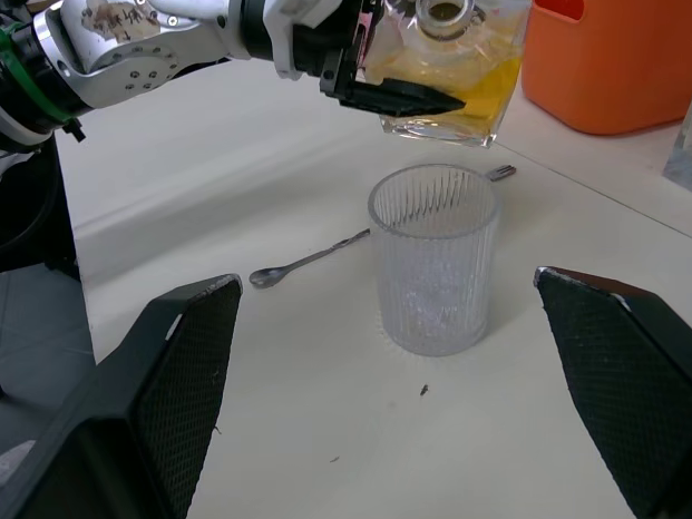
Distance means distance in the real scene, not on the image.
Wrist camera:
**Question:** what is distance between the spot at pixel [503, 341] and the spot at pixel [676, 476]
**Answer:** 21.0 centimetres

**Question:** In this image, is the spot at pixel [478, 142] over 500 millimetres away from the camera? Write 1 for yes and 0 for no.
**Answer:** 0

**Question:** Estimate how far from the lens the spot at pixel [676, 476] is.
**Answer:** 6.3 centimetres

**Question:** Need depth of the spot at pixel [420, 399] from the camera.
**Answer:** 24.5 centimetres

